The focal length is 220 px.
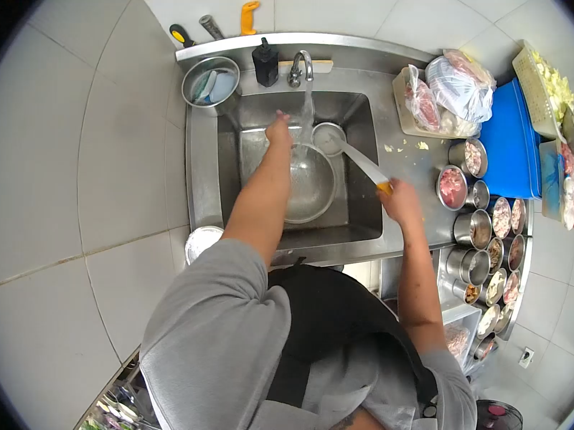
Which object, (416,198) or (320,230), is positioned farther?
(320,230)

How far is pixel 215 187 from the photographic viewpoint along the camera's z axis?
641mm

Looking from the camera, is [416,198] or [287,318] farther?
[416,198]

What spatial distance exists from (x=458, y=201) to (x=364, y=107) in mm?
495

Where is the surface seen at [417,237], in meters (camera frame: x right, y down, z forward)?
(0.262, 0.044, 0.388)

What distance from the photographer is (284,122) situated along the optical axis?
613 mm

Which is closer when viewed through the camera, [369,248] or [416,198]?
[416,198]

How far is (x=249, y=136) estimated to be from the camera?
96.4 centimetres

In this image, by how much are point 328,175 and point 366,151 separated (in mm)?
199

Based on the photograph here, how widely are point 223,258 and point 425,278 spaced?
0.389 m

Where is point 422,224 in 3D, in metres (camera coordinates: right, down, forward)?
(0.286, 0.018, 0.406)

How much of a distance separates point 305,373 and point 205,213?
572 millimetres

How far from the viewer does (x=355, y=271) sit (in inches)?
58.33

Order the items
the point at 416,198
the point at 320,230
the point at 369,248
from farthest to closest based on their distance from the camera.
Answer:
1. the point at 320,230
2. the point at 369,248
3. the point at 416,198

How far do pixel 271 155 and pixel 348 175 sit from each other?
1.966ft

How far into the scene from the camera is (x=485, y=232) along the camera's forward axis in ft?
2.105

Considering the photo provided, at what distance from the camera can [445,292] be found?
668 millimetres

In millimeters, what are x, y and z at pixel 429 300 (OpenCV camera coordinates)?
(293, 175, 361)

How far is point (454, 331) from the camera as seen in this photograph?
590 millimetres

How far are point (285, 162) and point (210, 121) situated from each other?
12.50 inches

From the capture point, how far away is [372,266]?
1519mm

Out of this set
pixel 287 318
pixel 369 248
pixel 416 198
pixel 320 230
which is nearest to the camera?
pixel 287 318

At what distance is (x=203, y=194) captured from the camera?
0.641 m
